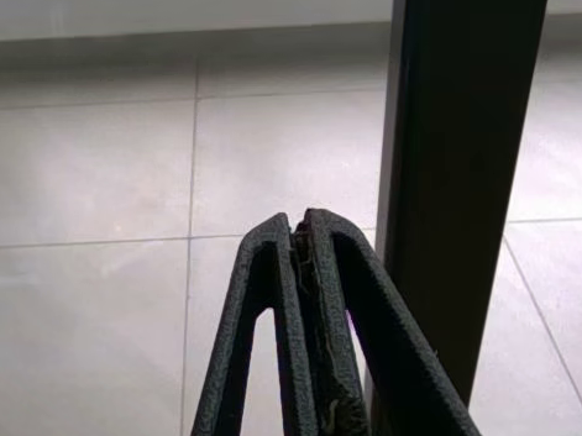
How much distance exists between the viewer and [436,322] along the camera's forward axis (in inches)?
28.68

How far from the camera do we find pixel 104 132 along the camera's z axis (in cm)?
183.5

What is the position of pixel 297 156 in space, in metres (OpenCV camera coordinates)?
(0.011, -0.135, 1.773)

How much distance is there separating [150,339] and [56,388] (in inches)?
7.35

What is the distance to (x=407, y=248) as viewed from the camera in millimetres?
686

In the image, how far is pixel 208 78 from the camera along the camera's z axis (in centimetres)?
204.5

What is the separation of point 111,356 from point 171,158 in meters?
0.585

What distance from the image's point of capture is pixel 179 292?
143.5 centimetres

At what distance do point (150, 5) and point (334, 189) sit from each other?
0.839m

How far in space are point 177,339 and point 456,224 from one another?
30.63 inches

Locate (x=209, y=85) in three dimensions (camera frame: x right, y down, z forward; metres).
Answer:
(-0.207, -0.330, 2.002)

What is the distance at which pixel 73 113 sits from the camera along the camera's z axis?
1.902 meters

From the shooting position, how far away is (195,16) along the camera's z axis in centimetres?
218.1

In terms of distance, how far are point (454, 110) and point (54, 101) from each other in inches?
59.70

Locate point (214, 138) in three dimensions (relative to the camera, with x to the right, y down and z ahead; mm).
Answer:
(-178, -180, 1821)

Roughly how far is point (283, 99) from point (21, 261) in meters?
0.784

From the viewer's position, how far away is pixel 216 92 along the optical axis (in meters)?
1.979

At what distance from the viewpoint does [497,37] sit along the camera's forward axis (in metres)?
0.594
